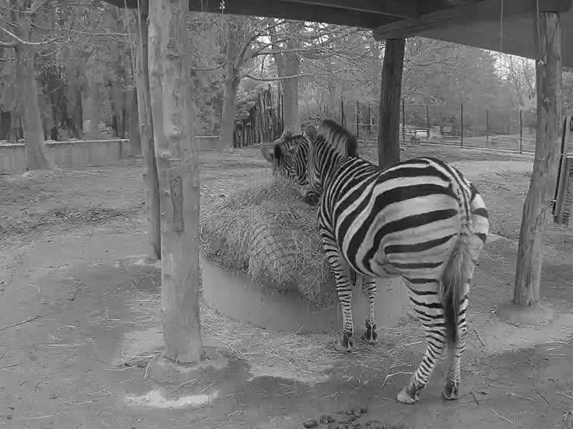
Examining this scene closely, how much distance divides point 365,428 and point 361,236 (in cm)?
139

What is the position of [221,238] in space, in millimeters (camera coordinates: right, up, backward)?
(-637, -241, -6208)

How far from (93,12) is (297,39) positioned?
5.79 metres

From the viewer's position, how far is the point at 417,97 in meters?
25.5

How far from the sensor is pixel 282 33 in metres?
17.8

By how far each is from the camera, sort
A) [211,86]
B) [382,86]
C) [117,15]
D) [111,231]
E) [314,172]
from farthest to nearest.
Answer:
[211,86] → [117,15] → [111,231] → [382,86] → [314,172]

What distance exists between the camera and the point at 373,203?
4543mm

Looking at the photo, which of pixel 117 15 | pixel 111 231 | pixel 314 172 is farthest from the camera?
pixel 117 15

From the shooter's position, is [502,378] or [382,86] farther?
[382,86]

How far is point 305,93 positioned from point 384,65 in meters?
26.3

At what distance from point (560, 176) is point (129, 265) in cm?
550

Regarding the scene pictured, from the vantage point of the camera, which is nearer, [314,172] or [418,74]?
[314,172]

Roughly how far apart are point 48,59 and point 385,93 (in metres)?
19.1

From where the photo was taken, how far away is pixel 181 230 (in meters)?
4.59

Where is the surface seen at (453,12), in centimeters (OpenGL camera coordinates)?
(171, 207, -658)

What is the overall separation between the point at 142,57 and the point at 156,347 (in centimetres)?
345

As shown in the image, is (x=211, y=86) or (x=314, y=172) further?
(x=211, y=86)

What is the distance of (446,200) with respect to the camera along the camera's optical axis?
13.6ft

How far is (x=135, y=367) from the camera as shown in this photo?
487 cm

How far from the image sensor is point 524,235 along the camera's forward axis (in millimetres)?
6204

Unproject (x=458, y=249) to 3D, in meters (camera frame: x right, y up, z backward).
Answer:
(1.11, -0.22, -4.14)

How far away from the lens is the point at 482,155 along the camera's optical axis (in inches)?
871

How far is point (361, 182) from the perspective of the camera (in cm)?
487
